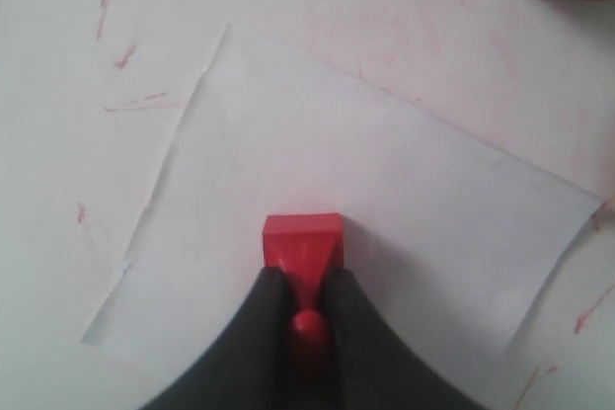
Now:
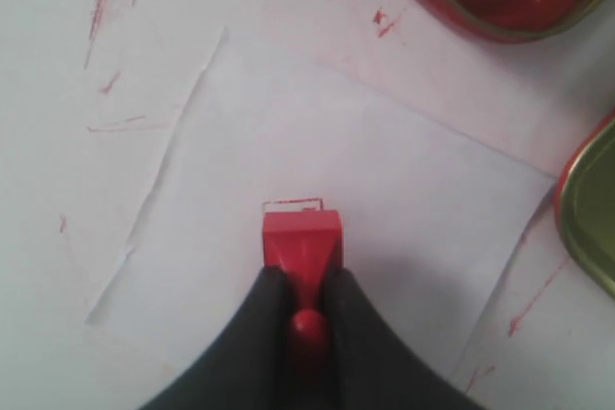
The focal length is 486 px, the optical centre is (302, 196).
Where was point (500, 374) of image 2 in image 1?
[562, 369]
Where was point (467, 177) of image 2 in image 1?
[532, 135]
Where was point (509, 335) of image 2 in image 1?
[575, 324]
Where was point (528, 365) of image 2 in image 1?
[595, 358]
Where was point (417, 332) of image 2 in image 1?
[463, 322]
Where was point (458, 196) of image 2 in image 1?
[520, 158]
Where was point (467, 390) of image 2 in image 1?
[521, 387]
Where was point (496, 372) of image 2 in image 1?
[556, 367]
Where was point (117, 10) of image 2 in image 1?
out of view
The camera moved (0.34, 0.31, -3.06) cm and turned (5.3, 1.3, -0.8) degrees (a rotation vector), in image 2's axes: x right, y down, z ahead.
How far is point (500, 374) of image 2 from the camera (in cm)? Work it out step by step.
In image 1: (562, 369)
Lens distortion: small
Without the rotation = (562, 369) rotated by (-5.3, -1.3, 0.8) degrees = (555, 423)
Parallax in x = 555 - 500 = 55 px
Pixels from centre = 555 - 302 = 253 px
Depth = (focal length × move right - pixels from centre × move ahead) / parallax = (486 × 0.34 - 253 × (-3.06)) / 55 = (165.24 - (-774.18)) / 55 = 939.42 / 55 = 17.1 cm
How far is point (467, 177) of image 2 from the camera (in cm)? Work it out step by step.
In image 1: (532, 135)
Lens distortion: small
Without the rotation = (532, 135) rotated by (-5.3, -1.3, 0.8) degrees = (518, 184)
Parallax in x = 518 - 467 = 51 px
Pixels from centre = 518 - 302 = 216 px
Depth = (focal length × move right - pixels from centre × move ahead) / parallax = (486 × 0.34 - 216 × (-3.06)) / 51 = (165.24 - (-660.96)) / 51 = 826.2 / 51 = 16.2 cm
